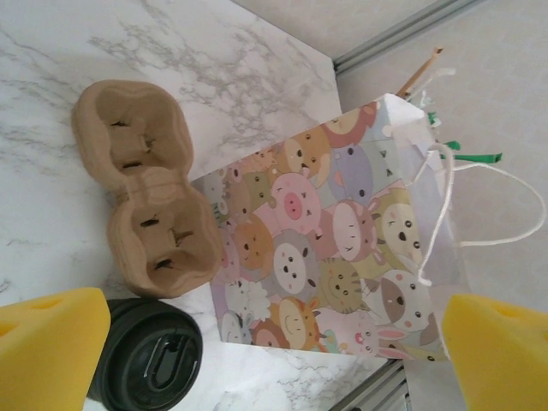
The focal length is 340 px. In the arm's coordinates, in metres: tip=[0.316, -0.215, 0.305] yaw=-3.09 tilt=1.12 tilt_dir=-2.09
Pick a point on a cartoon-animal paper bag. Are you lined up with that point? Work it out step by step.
Cartoon-animal paper bag: at (317, 222)
Going straight down, the gripper lands at: (24, 315)
Error right in the picture ≈ 0.172 m
Error up in the picture ≈ 0.086 m
Picture right, in the arm's axes = (cos(yaw), sin(yaw)) = (cos(-3.09), sin(-3.09)) = (-0.999, -0.052)
Picture up, in the arm's axes = (-sin(yaw), cos(yaw)) = (0.052, -0.999)
Move = error right × picture right + error up × picture up = 0.172 × (-0.999, -0.052) + 0.086 × (0.052, -0.999) = (-0.167, -0.095) m
Goal = tip + move = (0.316, -0.215) + (-0.167, -0.095) = (0.149, -0.310) m
Distance to move = √((-0.167)² + (-0.095)²) = 0.192 m
Lined up (within 0.02 m)? 0.192 ≥ 0.02, so no
